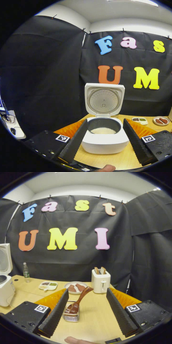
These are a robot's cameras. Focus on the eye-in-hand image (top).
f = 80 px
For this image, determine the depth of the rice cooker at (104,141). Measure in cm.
Roughly 20.5 centimeters
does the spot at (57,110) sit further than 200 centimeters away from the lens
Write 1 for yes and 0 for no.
0
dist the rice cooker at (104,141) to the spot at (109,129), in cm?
Roughly 22.6 centimeters
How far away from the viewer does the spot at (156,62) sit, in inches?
Roughly 23.9 inches
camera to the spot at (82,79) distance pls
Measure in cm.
Roughly 101.8 centimeters
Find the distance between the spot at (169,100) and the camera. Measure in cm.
Roughly 49.8 centimeters
